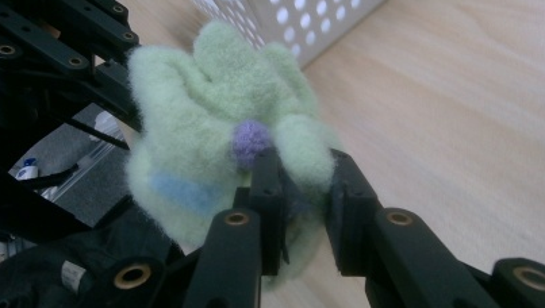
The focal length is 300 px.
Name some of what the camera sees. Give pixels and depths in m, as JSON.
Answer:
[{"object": "toy", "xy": [217, 124], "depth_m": 0.101}]

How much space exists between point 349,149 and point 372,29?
0.107 m

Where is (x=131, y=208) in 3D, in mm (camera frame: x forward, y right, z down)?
(350, -168, 65)

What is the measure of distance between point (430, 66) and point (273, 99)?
140mm

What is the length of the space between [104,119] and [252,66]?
1465 millimetres

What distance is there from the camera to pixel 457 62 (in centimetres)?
18.8

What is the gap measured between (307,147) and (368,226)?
0.029 metres

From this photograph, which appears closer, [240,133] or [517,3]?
[240,133]

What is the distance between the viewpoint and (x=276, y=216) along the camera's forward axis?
0.240ft

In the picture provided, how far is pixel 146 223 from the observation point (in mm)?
326

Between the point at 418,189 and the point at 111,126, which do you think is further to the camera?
the point at 111,126

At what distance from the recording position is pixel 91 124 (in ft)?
4.492

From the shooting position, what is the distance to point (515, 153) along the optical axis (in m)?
0.151

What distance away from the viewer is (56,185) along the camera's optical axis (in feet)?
4.212

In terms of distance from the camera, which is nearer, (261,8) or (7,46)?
(7,46)

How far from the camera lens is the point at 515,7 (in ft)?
0.627

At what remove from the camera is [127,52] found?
152mm

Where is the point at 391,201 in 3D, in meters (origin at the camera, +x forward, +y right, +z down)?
(0.163, 0.066, 0.027)
